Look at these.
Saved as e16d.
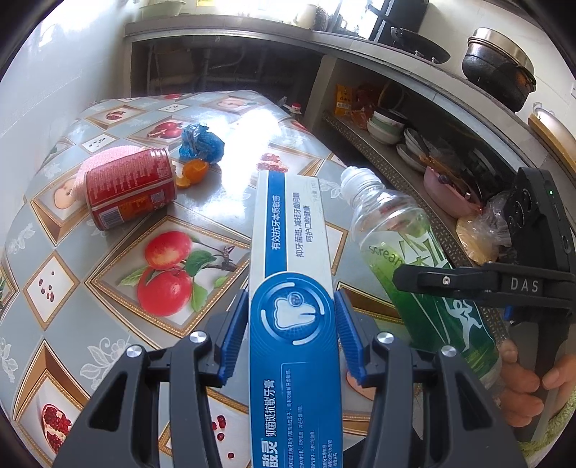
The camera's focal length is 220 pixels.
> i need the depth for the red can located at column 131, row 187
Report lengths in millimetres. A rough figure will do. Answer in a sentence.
The camera is separated from the red can located at column 131, row 187 by 155 mm.
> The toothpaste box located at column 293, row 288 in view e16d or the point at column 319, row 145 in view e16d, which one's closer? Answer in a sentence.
Measured from the camera, the closer of the point at column 319, row 145 in view e16d and the toothpaste box located at column 293, row 288 in view e16d is the toothpaste box located at column 293, row 288 in view e16d.
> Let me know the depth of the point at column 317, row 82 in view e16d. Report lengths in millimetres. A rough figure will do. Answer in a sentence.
Measured from the camera, the point at column 317, row 82 in view e16d is 918 mm away.
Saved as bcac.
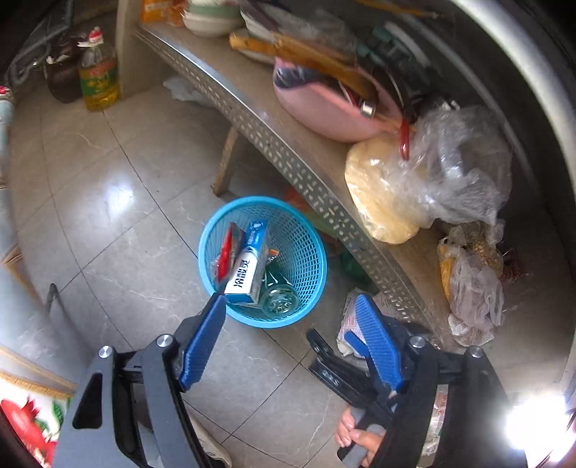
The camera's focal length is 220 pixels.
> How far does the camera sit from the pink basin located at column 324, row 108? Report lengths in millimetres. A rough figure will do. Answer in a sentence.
The camera sees the pink basin located at column 324, row 108 at a depth of 273 mm.
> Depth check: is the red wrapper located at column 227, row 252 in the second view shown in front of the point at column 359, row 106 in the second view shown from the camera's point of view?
no
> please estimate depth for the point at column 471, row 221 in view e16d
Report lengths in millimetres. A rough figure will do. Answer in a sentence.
The range from the camera to the point at column 471, row 221 in view e16d is 510 mm.
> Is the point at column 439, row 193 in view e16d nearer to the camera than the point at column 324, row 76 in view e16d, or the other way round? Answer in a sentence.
Of the point at column 324, row 76 in view e16d and the point at column 439, row 193 in view e16d, the camera is closer to the point at column 439, row 193 in view e16d.
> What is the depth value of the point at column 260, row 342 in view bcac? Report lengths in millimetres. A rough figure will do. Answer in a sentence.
As far as I can tell, the point at column 260, row 342 in view bcac is 546 mm from the camera.
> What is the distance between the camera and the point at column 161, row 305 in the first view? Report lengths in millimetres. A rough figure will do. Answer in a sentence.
Relative to the camera, the point at column 161, row 305 in the first view sits at a depth of 152 mm.
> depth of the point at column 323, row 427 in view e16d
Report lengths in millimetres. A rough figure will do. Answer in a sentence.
The z-distance from the camera to the point at column 323, row 427 in view e16d is 74 mm.
